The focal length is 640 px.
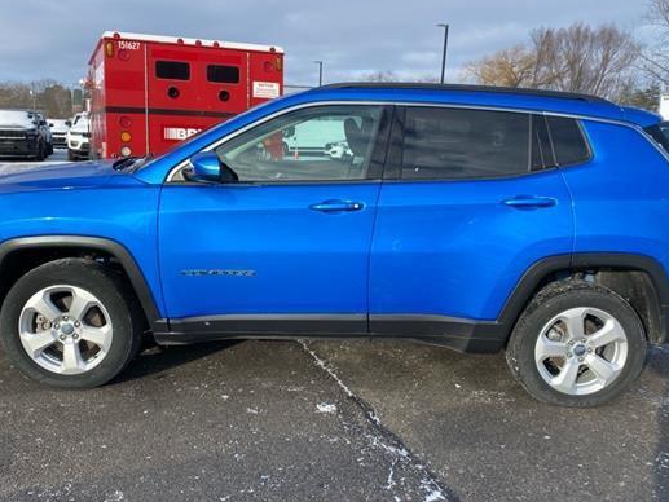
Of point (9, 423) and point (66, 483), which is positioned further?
point (9, 423)

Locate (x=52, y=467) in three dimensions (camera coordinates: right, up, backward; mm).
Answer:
(-1313, -1009, -2945)

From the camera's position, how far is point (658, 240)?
3.48 m

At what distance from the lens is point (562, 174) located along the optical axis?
3.50 meters

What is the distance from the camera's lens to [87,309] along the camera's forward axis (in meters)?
3.64

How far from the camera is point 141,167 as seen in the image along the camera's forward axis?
11.9 feet

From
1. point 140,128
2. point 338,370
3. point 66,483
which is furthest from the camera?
point 140,128

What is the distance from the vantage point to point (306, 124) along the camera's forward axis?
3.59 meters

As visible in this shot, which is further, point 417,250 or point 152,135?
point 152,135

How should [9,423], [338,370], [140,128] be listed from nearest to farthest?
1. [9,423]
2. [338,370]
3. [140,128]

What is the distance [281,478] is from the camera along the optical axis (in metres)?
2.91

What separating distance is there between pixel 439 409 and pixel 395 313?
60 cm

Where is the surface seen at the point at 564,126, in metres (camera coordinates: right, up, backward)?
(1.29, 0.70, -3.58)

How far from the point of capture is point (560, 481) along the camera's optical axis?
294 centimetres

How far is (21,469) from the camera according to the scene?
2931 millimetres

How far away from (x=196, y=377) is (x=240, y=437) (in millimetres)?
841

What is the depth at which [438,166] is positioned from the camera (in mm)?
3541

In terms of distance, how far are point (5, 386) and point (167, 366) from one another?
37.2 inches

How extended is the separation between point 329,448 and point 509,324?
1.24m

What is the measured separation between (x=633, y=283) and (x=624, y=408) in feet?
2.40

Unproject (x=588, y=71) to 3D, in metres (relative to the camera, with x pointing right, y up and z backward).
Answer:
(20.56, 14.53, -51.89)

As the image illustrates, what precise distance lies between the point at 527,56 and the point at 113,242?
55.6 m

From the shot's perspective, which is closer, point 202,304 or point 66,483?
point 66,483
